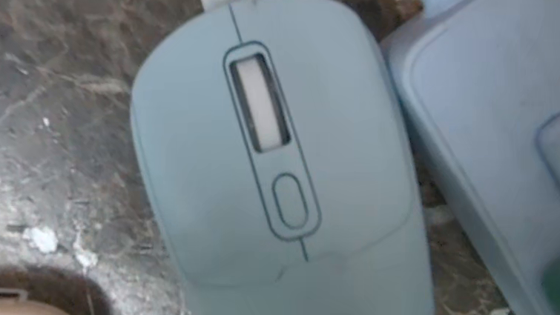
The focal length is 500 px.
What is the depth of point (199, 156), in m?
0.10
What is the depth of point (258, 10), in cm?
10.3
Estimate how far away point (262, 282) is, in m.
0.10
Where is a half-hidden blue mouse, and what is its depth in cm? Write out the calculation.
Pixel: (268, 125)
Edge pixels: (174, 261), (414, 178)
Size in the image = √((414 - 174)² + (261 - 178)²) = 254 px
Physical size ≈ 5.4 cm
Depth = focal length · physical size / size in the image = 500 · 5.4 / 254 = 10.6 cm
